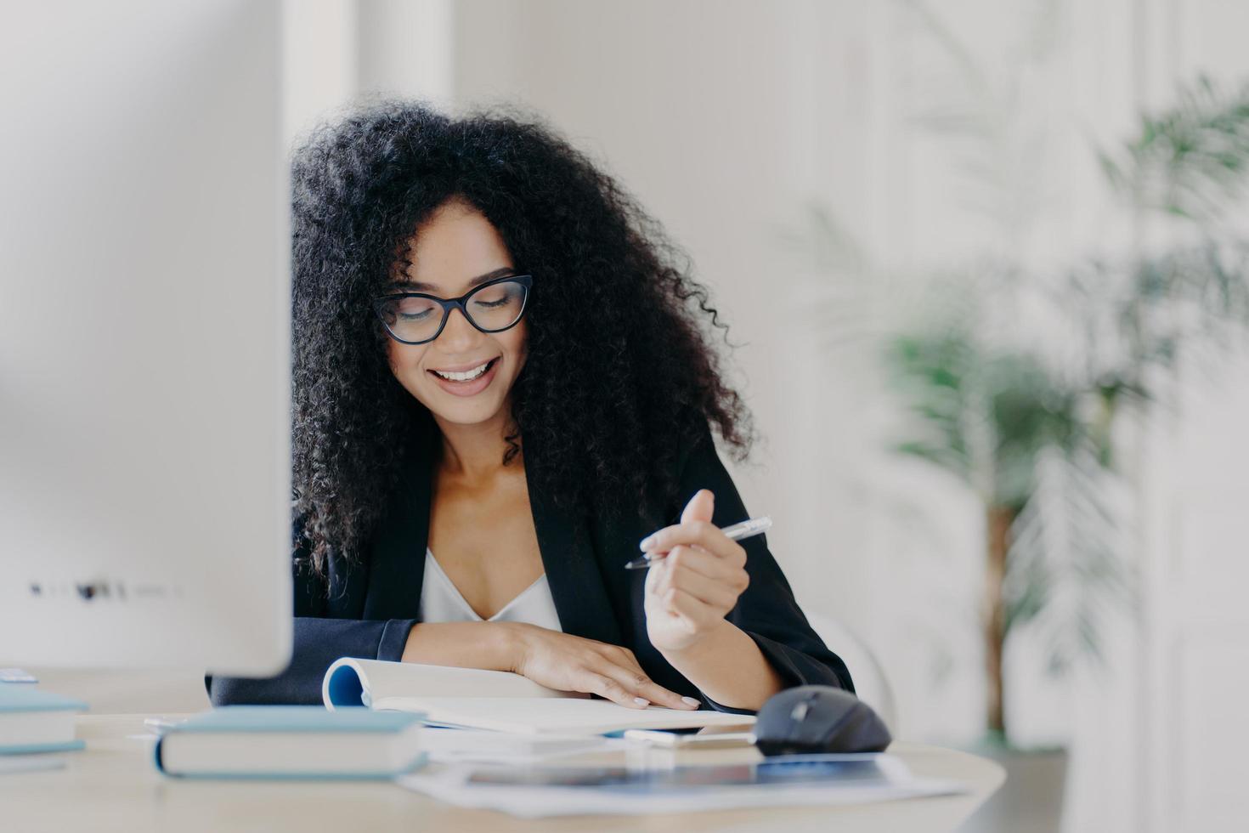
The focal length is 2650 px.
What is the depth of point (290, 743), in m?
1.741
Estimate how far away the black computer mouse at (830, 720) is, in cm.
180.4
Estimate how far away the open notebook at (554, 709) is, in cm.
198.7
